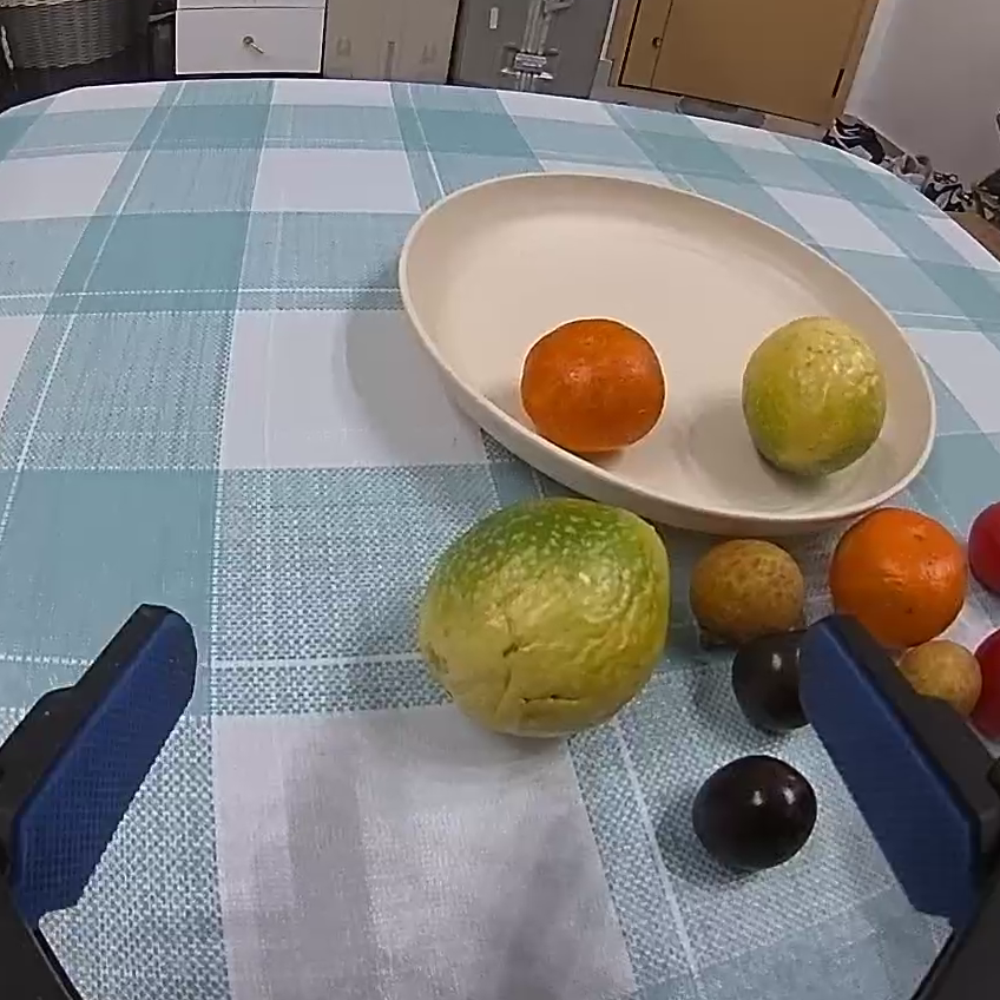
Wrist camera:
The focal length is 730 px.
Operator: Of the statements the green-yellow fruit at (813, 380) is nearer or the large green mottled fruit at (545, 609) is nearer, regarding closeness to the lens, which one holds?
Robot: The large green mottled fruit is nearer
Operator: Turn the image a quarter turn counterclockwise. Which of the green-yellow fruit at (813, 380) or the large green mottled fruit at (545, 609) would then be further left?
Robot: The green-yellow fruit
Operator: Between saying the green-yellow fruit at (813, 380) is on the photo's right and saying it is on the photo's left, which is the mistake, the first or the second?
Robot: The second
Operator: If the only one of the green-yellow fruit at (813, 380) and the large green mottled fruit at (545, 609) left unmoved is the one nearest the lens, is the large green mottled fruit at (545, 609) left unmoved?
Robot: Yes
